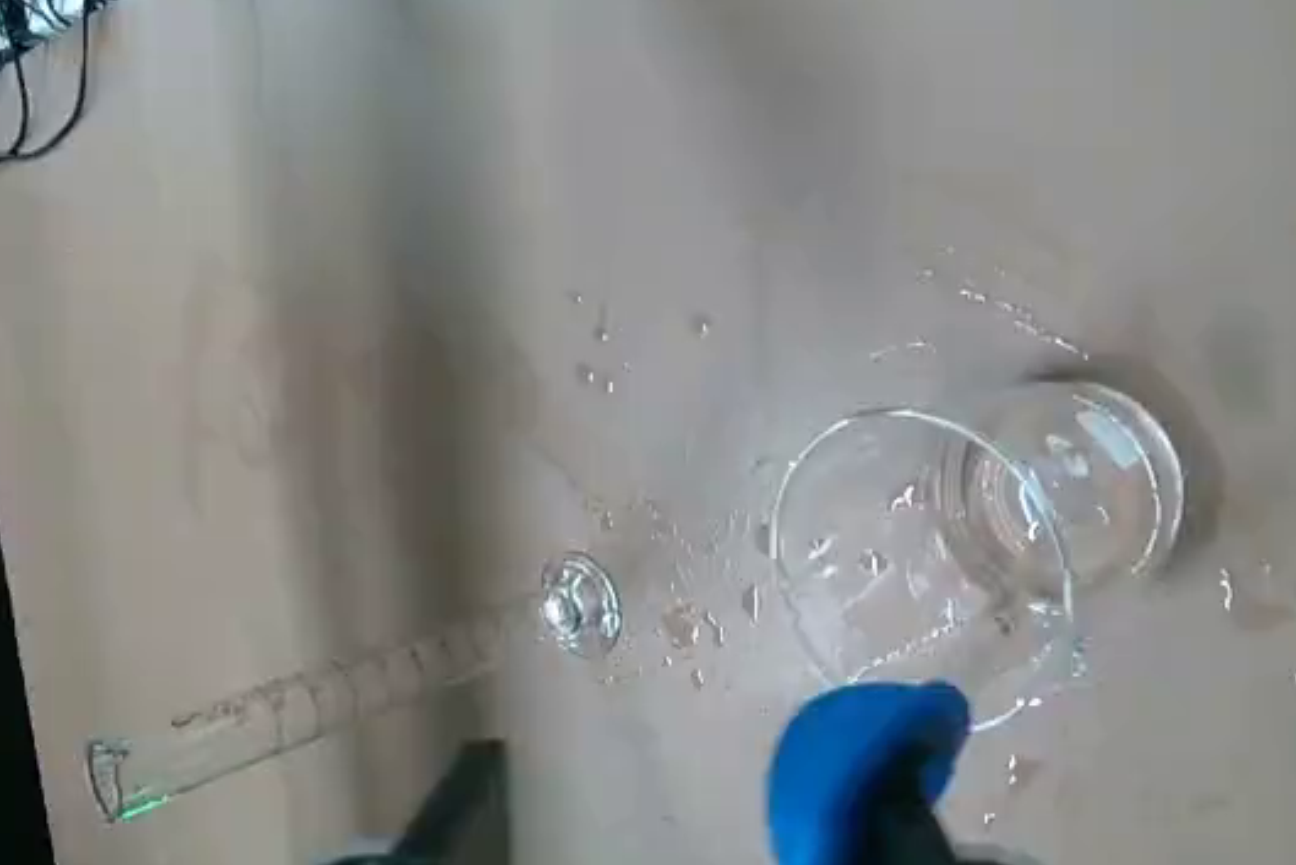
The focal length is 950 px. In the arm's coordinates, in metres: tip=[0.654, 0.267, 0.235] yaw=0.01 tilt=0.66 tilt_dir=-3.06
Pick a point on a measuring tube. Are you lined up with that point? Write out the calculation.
Measuring tube: pixel (204, 753)
Spot straight below the gripper: (1121, 515)
Error right in the image: about -0.279 m
Error up in the image: about -0.095 m
Image right, in the arm's axes = (cos(yaw), sin(yaw)) = (cos(0.01), sin(0.01)) = (1.000, 0.010)
Image up, in the arm's axes = (-sin(yaw), cos(yaw)) = (-0.010, 1.000)
Move = error right * image right + error up * image up = -0.279 * (1.000, 0.010) + (-0.095) * (-0.010, 1.000) = (-0.278, -0.098) m
Goal = tip + move = (0.654, 0.267) + (-0.278, -0.098) = (0.376, 0.169) m
Length of the move = sqrt((-0.278)^2 + (-0.098)^2) = 0.295 m
Lined up (within 0.02 m)? 0.295 >= 0.02, so no
